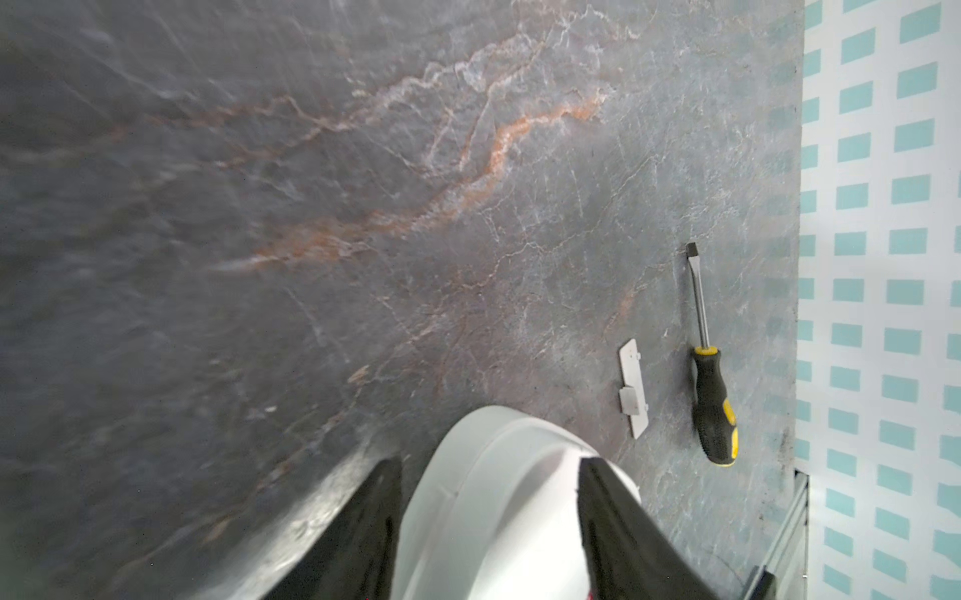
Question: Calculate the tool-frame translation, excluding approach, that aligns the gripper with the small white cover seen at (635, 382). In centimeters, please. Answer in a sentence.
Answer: It's 9.0 centimeters to the right and 4.8 centimeters down in the gripper's frame.

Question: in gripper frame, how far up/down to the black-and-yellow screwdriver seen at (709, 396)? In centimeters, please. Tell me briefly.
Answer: Shift 8.5 centimeters down.

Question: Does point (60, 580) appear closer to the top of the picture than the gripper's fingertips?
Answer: No.

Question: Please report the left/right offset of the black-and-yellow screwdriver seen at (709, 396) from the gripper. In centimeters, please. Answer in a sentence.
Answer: The arm's lateral step to align the jaws with the black-and-yellow screwdriver seen at (709, 396) is 16.3 centimeters to the right.

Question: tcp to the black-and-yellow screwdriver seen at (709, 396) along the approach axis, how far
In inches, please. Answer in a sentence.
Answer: The approach-axis offset between the TCP and the black-and-yellow screwdriver seen at (709, 396) is 4.8 inches.

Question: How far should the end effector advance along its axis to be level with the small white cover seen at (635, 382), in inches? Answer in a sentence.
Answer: Measured along the approach axis, the fingertips are short of the small white cover seen at (635, 382) by 3.7 inches.

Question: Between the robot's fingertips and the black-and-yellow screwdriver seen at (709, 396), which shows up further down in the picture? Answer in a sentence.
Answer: In the picture, the robot's fingertips appear further down.

